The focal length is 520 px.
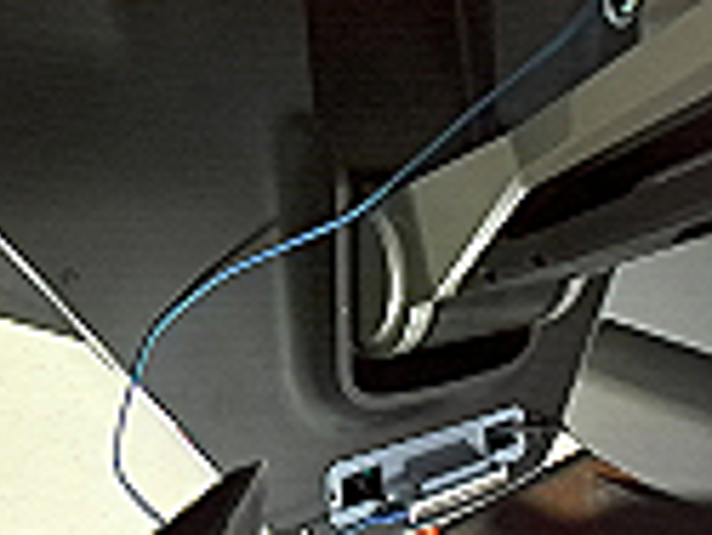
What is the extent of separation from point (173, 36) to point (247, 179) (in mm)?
105

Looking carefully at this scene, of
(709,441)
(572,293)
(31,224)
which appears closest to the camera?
(31,224)

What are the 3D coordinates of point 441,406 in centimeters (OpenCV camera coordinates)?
(7.7, 12.6, 46.7)

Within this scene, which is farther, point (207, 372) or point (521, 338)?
point (521, 338)

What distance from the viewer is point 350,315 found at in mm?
367

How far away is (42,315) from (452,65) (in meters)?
0.415

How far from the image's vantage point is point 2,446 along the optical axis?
1.943 ft

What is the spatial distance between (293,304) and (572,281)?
0.213 meters

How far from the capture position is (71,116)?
31.8cm

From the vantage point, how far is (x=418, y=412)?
0.454m

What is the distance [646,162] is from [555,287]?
180 millimetres

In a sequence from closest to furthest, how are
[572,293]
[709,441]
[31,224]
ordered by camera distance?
1. [31,224]
2. [572,293]
3. [709,441]

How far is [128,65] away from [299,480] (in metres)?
0.321

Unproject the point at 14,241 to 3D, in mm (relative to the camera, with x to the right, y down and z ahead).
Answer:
(-206, -16, 306)

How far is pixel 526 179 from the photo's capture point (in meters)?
0.273

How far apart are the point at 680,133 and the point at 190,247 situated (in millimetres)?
280

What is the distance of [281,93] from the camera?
369 mm

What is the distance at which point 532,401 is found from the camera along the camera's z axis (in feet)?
1.752

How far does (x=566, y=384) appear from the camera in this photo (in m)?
0.560

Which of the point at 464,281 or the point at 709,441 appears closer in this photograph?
the point at 464,281

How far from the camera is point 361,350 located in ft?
1.214

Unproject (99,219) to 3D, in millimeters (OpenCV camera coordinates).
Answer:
(-164, -31, 325)

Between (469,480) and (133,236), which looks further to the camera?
(469,480)
